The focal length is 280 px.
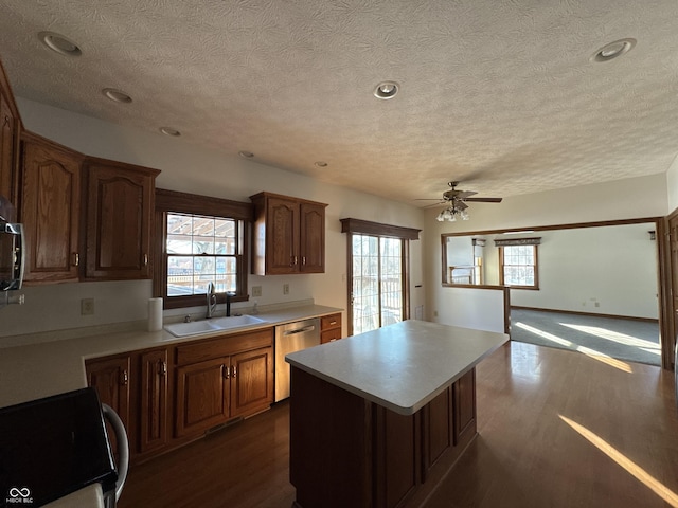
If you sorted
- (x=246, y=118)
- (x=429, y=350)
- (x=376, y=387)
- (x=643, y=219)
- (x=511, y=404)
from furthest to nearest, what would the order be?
(x=643, y=219) → (x=511, y=404) → (x=246, y=118) → (x=429, y=350) → (x=376, y=387)

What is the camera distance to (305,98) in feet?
6.45

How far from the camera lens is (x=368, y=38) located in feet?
4.68

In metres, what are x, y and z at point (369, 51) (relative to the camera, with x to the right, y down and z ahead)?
(0.17, -1.11, 1.51)

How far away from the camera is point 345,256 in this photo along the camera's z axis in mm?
4234

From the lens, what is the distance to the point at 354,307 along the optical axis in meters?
4.40

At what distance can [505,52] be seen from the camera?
5.00 feet

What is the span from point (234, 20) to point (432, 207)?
5.13 meters

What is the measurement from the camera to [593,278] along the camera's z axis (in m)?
7.27

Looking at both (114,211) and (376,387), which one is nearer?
(376,387)

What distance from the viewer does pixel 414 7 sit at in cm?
125

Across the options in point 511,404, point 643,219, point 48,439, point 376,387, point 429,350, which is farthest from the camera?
point 643,219

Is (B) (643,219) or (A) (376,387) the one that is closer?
(A) (376,387)

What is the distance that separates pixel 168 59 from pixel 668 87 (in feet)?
10.5

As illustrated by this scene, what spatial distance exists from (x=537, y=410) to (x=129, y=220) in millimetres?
4076

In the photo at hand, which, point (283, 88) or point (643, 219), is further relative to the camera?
point (643, 219)

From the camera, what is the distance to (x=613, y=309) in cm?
698

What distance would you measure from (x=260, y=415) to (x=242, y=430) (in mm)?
239

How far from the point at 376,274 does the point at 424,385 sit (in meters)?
3.56

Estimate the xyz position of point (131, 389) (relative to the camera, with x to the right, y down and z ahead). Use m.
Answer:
(-1.47, 0.97, 1.96)

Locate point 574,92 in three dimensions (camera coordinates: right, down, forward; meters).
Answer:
(1.62, -1.11, 1.90)

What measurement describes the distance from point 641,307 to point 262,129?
931cm

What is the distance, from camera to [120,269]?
2129mm
